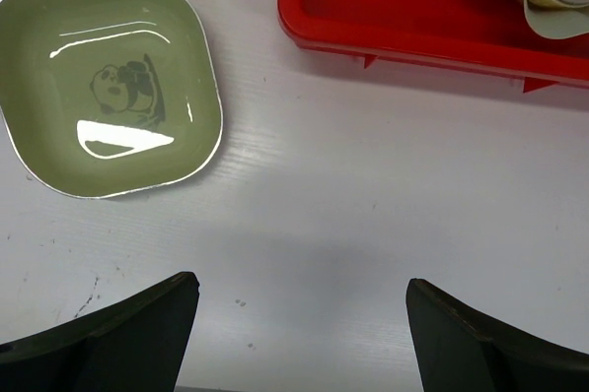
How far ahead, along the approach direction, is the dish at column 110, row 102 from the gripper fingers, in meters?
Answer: 0.184 m
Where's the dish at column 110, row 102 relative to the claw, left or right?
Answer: Left
